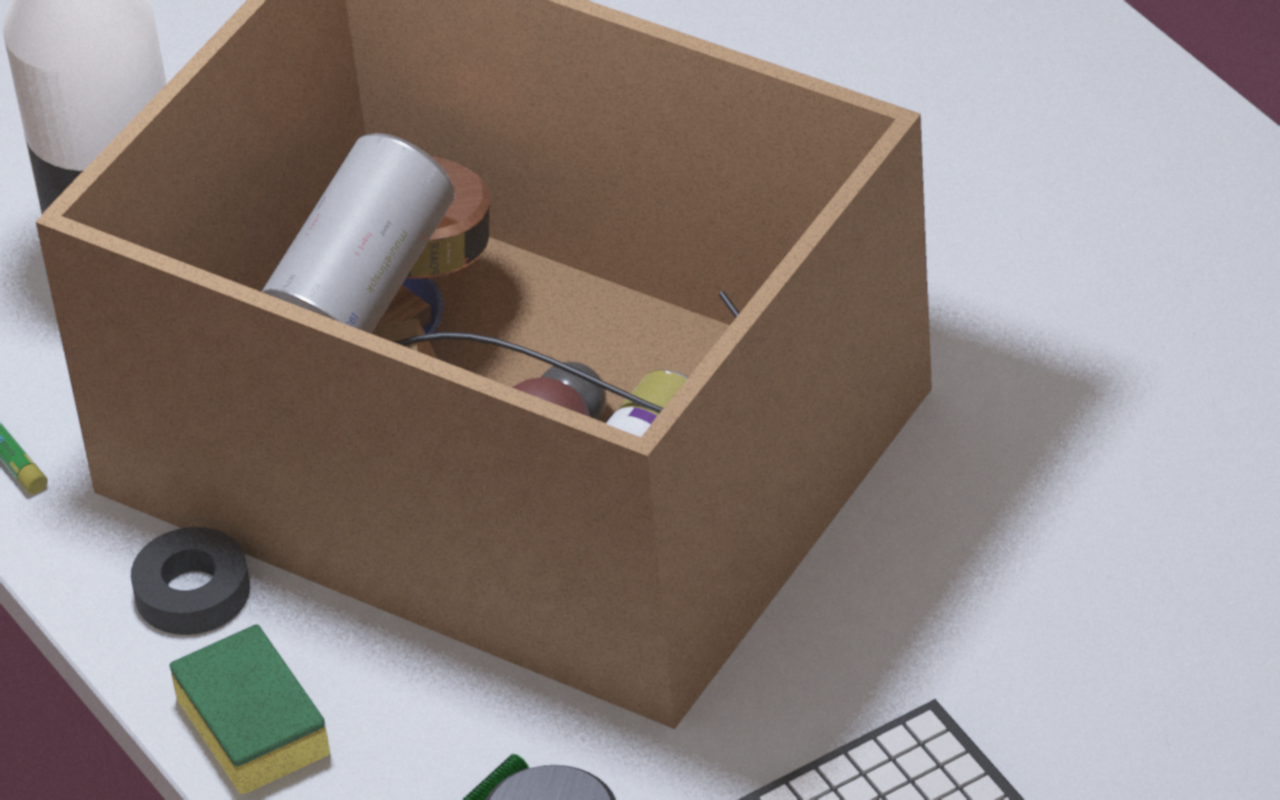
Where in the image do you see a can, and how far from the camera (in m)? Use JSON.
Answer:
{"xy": [365, 232], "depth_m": 2.798}

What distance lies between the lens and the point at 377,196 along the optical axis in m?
2.81

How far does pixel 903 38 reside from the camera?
3123mm

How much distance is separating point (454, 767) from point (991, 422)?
39.7 cm

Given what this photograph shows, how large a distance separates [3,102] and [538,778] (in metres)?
0.78

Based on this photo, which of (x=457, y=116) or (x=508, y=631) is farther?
(x=457, y=116)

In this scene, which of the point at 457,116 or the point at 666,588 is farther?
the point at 457,116

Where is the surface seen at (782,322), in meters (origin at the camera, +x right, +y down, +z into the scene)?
(0.078, -0.042, 2.670)

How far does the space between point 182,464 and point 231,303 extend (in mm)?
166

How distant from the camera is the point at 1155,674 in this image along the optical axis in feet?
8.96

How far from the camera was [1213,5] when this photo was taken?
433.5cm

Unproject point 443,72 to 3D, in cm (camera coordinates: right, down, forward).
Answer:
(-11.8, -19.7, 293.2)

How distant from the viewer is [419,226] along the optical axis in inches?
110.94

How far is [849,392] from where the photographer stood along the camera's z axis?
2.79 metres

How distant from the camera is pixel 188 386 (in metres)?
2.76

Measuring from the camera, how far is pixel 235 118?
9.409 feet

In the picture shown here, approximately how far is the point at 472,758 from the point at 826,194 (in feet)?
1.27

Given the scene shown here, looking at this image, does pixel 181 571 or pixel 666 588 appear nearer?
pixel 666 588
